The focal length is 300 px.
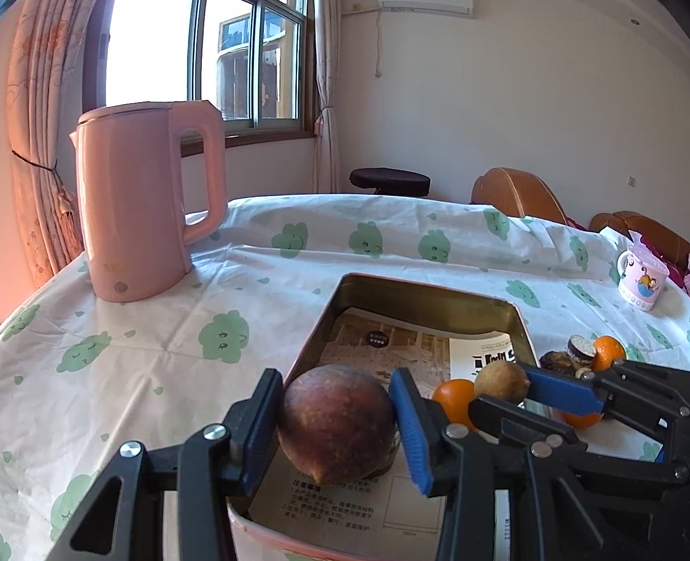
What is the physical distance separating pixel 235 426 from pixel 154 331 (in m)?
0.203

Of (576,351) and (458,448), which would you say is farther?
(576,351)

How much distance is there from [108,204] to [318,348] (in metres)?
0.257

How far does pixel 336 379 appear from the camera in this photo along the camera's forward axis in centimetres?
9.9

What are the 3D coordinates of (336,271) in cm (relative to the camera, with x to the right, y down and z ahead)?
(-0.9, -1.0, 32.8)

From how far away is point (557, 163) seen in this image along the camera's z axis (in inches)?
73.69

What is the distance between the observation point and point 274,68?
1.647 m

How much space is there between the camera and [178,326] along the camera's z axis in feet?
0.764

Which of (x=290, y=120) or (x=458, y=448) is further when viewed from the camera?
(x=290, y=120)

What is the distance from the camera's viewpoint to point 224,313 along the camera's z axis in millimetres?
255

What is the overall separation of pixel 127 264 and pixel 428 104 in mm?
2470

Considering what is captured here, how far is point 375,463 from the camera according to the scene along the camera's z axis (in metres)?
0.090

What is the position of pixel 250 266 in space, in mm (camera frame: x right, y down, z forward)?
(-110, -17, 329)

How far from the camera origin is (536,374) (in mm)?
118

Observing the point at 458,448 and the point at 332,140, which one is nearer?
the point at 458,448

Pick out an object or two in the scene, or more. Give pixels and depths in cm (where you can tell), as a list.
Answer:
- pink kettle [148,198]: 24.7 cm
- cartoon mug [641,280]
- cloud-print tablecloth [152,337]: 21.6 cm
- open metal tin [420,288]: 23.1 cm
- large brown round fruit [337,422]: 8.8 cm

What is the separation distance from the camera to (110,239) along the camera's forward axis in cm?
23.4

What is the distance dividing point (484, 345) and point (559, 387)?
0.118 metres
